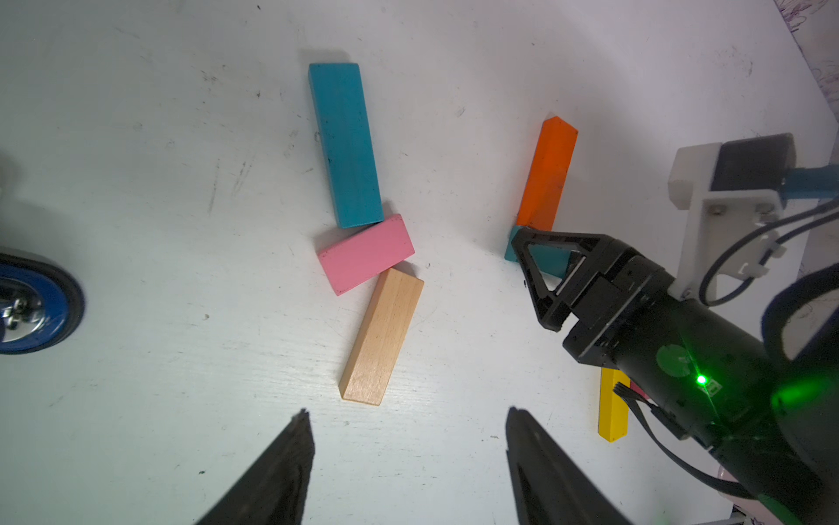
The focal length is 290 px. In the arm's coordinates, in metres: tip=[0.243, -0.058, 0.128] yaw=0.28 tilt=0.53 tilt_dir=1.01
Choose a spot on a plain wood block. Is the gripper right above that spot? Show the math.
Plain wood block: at (380, 337)
Spot straight below the gripper: (347, 316)
Error right in the picture ≈ 0.019 m
Error up in the picture ≈ -0.012 m
Picture right, in the arm's axes = (cos(yaw), sin(yaw)) = (cos(0.28), sin(0.28)) = (0.961, 0.276)
Picture up, in the arm's axes = (-sin(yaw), cos(yaw)) = (-0.276, 0.961)
Move = error right · picture right + error up · picture up = 0.019 · (0.961, 0.276) + (-0.012) · (-0.276, 0.961) = (0.022, -0.006) m
New position = tip + move = (0.243, -0.058) + (0.022, -0.006) = (0.265, -0.064) m
Length of the move = √(0.022² + (-0.006)²) = 0.023 m
Lined up (within 0.02 m)? 0.023 ≥ 0.02, so no
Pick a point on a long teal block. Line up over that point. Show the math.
Long teal block: at (344, 145)
Spot straight below the gripper: (347, 316)
Error right in the picture ≈ 0.000 m
Error up in the picture ≈ 0.104 m
Picture right, in the arm's axes = (cos(yaw), sin(yaw)) = (cos(0.28), sin(0.28)) = (0.961, 0.276)
Picture up, in the arm's axes = (-sin(yaw), cos(yaw)) = (-0.276, 0.961)
Move = error right · picture right + error up · picture up = 0.000 · (0.961, 0.276) + 0.104 · (-0.276, 0.961) = (-0.029, 0.100) m
New position = tip + move = (0.243, -0.058) + (-0.029, 0.100) = (0.214, 0.042) m
Length of the move = √((-0.029)² + 0.100²) = 0.104 m
Lined up before the move (within 0.02 m)? 0.104 ≥ 0.02, so no
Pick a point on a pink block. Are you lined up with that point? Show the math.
Pink block: at (365, 255)
Spot straight below the gripper: (347, 316)
Error right in the picture ≈ 0.010 m
Error up in the picture ≈ 0.041 m
Picture right, in the arm's axes = (cos(yaw), sin(yaw)) = (cos(0.28), sin(0.28)) = (0.961, 0.276)
Picture up, in the arm's axes = (-sin(yaw), cos(yaw)) = (-0.276, 0.961)
Move = error right · picture right + error up · picture up = 0.010 · (0.961, 0.276) + 0.041 · (-0.276, 0.961) = (-0.002, 0.042) m
New position = tip + move = (0.243, -0.058) + (-0.002, 0.042) = (0.241, -0.016) m
Length of the move = √((-0.002)² + 0.042²) = 0.042 m
Lined up (within 0.02 m)? 0.042 ≥ 0.02, so no
